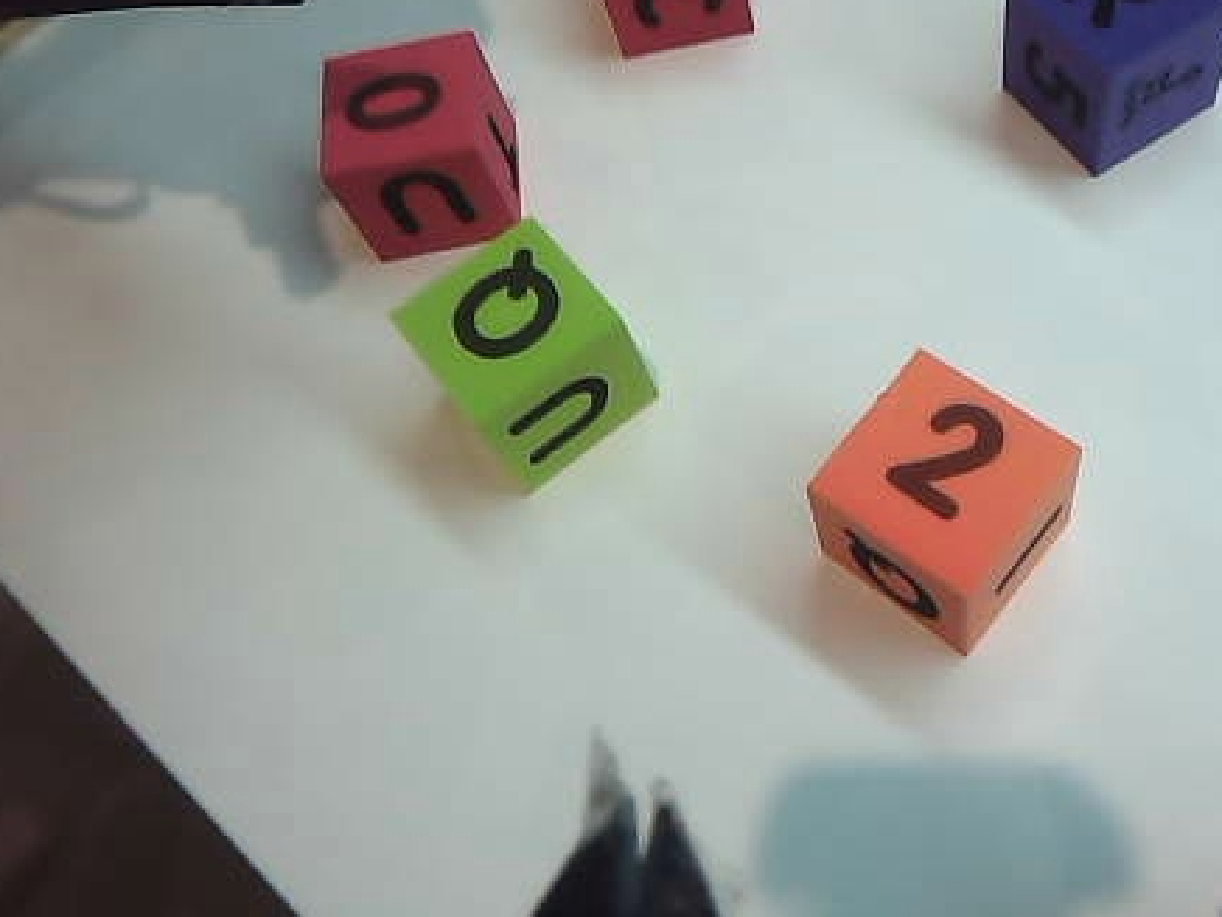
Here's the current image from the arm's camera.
Suppose a light puff of air blows the orange block at pixel <945, 494> slightly toward the camera's left. Do the orange block at pixel <945, 494> and the lime-green block at pixel <522, 340> end up further apart or closer together?
closer together
If you cropped inward from the right edge of this photo, which would be cut off first, the lime-green block at pixel <522, 340> or the orange block at pixel <945, 494>?
the orange block
If pixels are streamed from the bottom row upward, does the lime-green block at pixel <522, 340> arrive after the orange block at pixel <945, 494>?
yes
